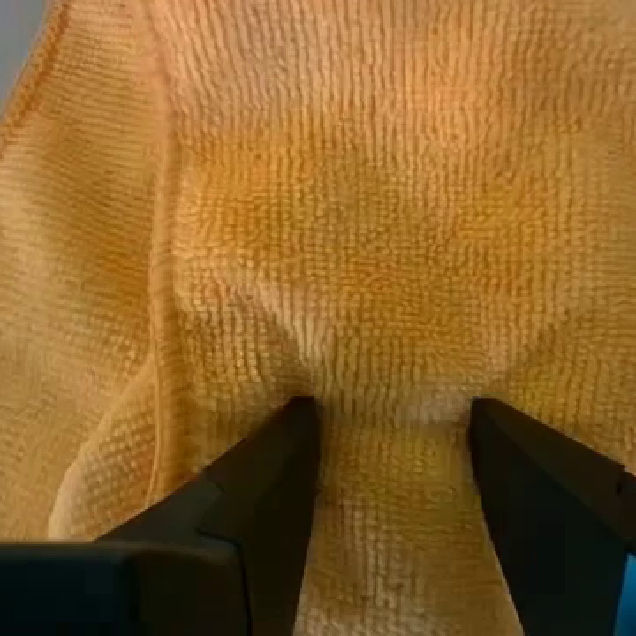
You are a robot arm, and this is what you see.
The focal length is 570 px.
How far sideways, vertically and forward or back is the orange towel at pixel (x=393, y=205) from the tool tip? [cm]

left by 0.1 cm / up by 3.9 cm / forward by 1.8 cm

